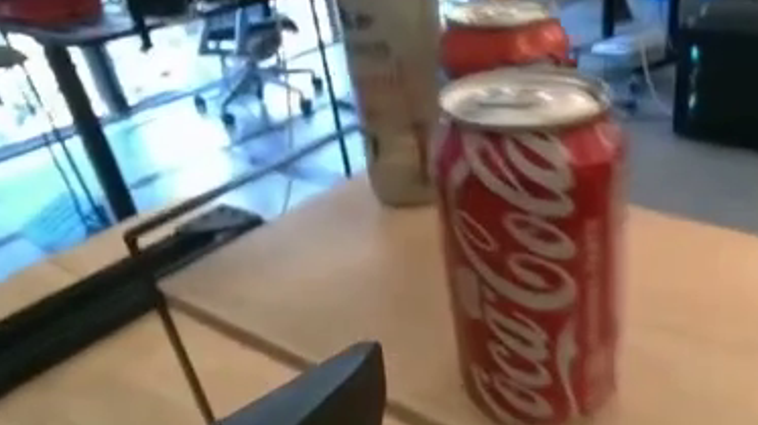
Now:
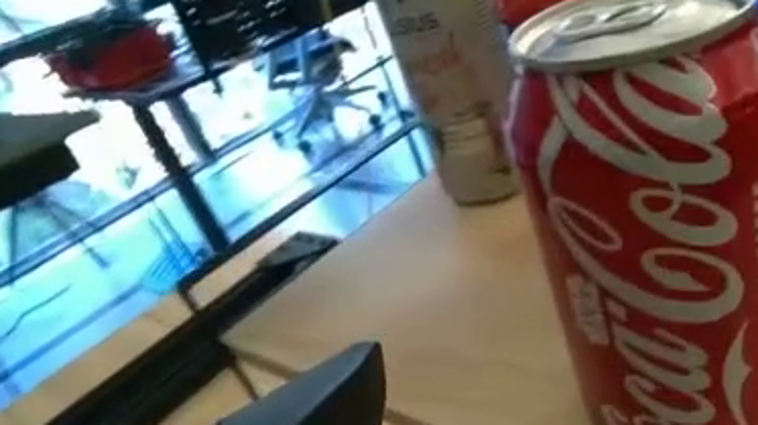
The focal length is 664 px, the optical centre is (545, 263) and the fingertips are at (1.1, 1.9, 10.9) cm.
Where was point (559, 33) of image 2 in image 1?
[476, 99]
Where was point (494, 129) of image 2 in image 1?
[423, 147]
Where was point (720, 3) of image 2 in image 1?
[585, 96]
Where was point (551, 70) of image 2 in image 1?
[465, 126]
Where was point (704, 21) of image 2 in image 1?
[568, 111]
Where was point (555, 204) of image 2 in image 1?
[458, 215]
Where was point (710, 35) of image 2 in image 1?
[569, 122]
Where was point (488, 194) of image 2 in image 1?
[411, 198]
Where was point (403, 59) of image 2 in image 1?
[353, 72]
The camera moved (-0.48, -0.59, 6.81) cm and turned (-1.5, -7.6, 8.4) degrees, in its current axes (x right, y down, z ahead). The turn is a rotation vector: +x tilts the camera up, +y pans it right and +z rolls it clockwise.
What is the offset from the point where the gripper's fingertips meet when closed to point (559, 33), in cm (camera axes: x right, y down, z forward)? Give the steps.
Same point in image 1: (476, 99)
Lens distortion: small
Without the rotation = (476, 99) rotated by (1.5, 7.6, -8.4) degrees = (539, 87)
Parallax in y = 87 - 33 = 54 px
Pixels from centre = 87 - 263 = -176 px
Depth = (focal length × move down - pixels from centre × move ahead) / parallax = (664 × (-0.59) - (-176) × 6.81) / 54 = (-391.76 - (-1198.56)) / 54 = 806.8 / 54 = 14.9 cm
Right of the camera = (x - centre x) × depth / focal length = (559 - 545) × 14.9 / 664 = 0.3 cm
Down from the camera = (y - centre y) × depth / focal length = (33 - 263) × 14.9 / 664 = -5.2 cm
Offset = (right, down, depth) - fingertips = (0.3, -5.2, 14.9) - (1.1, 1.9, 10.9) = (-0.8, -7.1, 4.0) cm
Would closing now pinch that exact spot? no
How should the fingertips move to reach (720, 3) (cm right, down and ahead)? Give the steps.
Same point in image 1: (585, 96)
Lens distortion: small
Without the rotation = (585, 96) rotated by (1.5, 7.6, -8.4) degrees = (648, 64)
Parallax in x = 648 - 720 = -72 px
Pixels from centre = 648 - 545 = 103 px
Depth = (focal length × move right - pixels from centre × move ahead) / parallax = (664 × (-0.48) - 103 × 6.81) / (-72) = (-318.72 - 701.43) / (-72) = -1020.15 / (-72) = 14.2 cm
Right of the camera = (x - centre x) × depth / focal length = (720 - 545) × 14.2 / 664 = 3.7 cm
Down from the camera = (y - centre y) × depth / focal length = (3 - 263) × 14.2 / 664 = -5.6 cm
Offset = (right, down, depth) - fingertips = (3.7, -5.6, 14.2) - (1.1, 1.9, 10.9) = (2.6, -7.5, 3.3) cm
Would closing now pinch that exact spot? no
